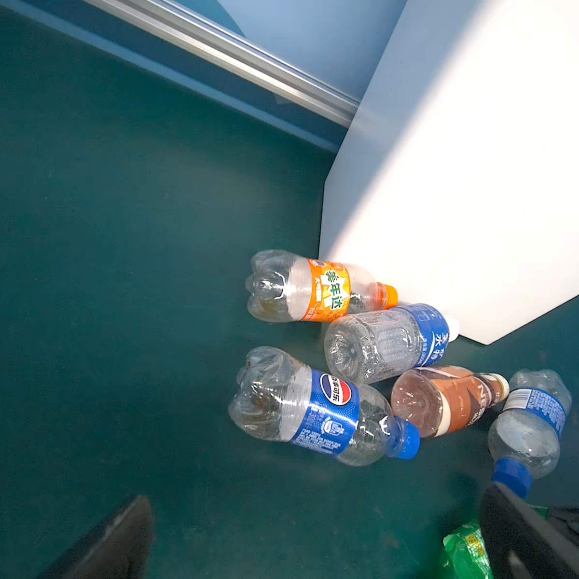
If the robot picked up the brown bottle seen at [440, 396], it would carry it to the blue-capped bottle seen at [296, 405] by moving it to the left in the frame.
If the robot picked up the orange cap seen at [389, 288], it would carry it to the blue-capped bottle seen at [296, 405] by moving it to the left in the frame.
Pushing the orange cap seen at [389, 288] to the blue-capped bottle seen at [296, 405] moves it, in depth from the camera, closer
Along the image's vertical axis, the orange cap seen at [389, 288] is displaced from the blue-capped bottle seen at [296, 405] in this direction: up.
Vertical direction in the photo, the brown bottle seen at [440, 396] to the orange cap seen at [389, 288]: up.
